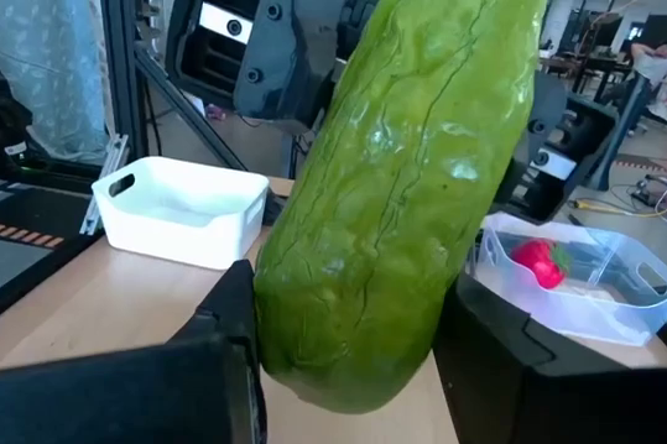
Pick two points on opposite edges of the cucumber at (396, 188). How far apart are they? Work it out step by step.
True size ≈ 4.0 cm
Opposite edges: (312, 152), (480, 224)
Size in pixels = sqrt((480 - 312)^2 + (224 - 152)^2) = 183 px
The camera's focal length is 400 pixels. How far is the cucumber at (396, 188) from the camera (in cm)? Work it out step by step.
Depth = focal length * true size / size in pixels = 400 * 4.0 / 183 = 8.7 cm
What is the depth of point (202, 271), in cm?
50.0
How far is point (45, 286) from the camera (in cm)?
44.0
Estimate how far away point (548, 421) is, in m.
0.066
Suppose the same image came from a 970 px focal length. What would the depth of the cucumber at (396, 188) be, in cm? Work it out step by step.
Depth = focal length * true size / size in pixels = 970 * 4.0 / 183 = 21.2 cm
